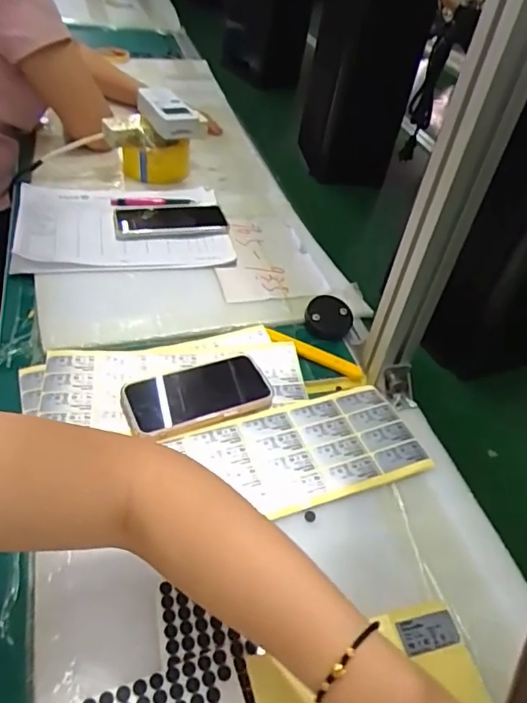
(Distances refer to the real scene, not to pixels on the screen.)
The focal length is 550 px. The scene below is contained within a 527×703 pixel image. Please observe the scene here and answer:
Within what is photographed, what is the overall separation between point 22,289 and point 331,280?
40.4cm

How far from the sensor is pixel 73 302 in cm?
66.5

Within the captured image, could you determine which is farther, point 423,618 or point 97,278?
point 97,278

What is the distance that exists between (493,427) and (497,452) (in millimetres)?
32

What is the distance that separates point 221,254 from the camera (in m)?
0.768

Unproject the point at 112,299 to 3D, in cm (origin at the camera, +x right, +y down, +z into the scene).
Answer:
(-18.9, -6.5, 67.9)

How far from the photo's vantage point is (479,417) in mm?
619

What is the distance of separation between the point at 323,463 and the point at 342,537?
0.078 m

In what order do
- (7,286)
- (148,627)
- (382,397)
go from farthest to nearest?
(7,286)
(382,397)
(148,627)

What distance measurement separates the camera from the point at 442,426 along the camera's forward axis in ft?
2.062

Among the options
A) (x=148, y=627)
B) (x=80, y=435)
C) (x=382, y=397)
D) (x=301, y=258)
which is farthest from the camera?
(x=301, y=258)

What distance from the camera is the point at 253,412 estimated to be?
569mm

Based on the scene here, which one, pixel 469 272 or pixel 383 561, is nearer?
pixel 383 561

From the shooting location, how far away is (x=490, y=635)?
17.70 inches

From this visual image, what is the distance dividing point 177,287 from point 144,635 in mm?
429

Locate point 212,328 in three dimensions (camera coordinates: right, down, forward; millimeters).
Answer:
(-62, -27, 656)

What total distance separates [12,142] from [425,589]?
0.984 meters

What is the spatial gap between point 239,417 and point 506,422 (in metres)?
0.298

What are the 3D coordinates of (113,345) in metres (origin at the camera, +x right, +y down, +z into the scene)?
(-0.170, -0.007, 0.619)

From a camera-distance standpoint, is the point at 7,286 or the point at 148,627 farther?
the point at 7,286

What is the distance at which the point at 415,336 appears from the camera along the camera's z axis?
60.6 centimetres

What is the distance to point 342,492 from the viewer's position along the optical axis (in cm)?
51.3

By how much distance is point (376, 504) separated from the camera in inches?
19.98
